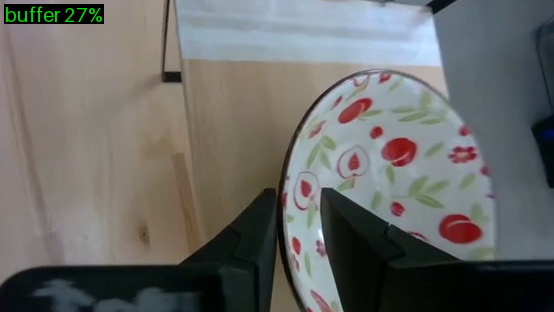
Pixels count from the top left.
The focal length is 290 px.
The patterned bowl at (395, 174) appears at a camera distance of 159 millimeters.
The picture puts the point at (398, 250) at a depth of 62 millimeters.
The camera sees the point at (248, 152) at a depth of 156 millimeters.
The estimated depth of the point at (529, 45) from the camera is 2037 millimeters.
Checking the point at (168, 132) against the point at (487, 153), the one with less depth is the point at (168, 132).
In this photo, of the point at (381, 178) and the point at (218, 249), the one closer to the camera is the point at (218, 249).
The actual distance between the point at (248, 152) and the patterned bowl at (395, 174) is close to 81 millimeters.
